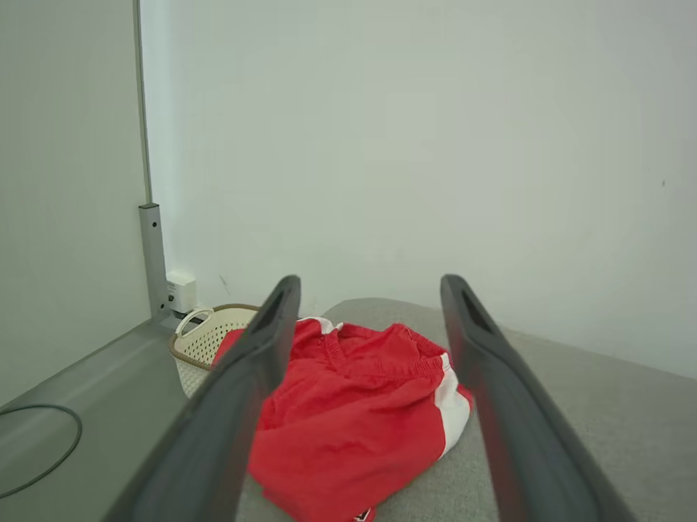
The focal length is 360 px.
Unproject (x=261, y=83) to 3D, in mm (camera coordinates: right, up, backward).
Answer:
(-173, 353, -689)

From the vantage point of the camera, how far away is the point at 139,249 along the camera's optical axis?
79.3 centimetres

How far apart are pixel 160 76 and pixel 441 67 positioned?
22.96 inches

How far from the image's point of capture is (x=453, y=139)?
0.583 metres

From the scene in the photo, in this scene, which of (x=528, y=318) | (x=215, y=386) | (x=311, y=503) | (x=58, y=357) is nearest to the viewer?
(x=215, y=386)

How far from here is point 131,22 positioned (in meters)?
0.649

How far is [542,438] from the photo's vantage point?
0.192ft

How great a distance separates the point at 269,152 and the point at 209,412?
2.360 ft

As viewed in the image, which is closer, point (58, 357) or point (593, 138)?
point (593, 138)

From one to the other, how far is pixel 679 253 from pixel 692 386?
0.218 metres

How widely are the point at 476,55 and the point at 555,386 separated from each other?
1.606ft

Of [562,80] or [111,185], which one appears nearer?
[562,80]

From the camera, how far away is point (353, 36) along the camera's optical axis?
600 millimetres

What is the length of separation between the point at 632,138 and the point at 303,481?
0.606 metres

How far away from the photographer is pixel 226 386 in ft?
0.234

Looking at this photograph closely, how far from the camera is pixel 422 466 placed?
25.8cm

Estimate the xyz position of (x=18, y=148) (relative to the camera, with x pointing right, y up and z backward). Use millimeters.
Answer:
(-515, 175, -539)

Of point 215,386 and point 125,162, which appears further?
point 125,162

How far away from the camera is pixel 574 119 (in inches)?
20.05

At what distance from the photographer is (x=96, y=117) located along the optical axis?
638mm

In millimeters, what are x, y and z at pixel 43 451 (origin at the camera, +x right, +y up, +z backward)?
(-545, -341, -627)

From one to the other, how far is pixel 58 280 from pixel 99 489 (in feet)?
1.200

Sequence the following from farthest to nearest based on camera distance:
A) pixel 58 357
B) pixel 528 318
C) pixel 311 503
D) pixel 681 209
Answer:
pixel 58 357 → pixel 528 318 → pixel 681 209 → pixel 311 503
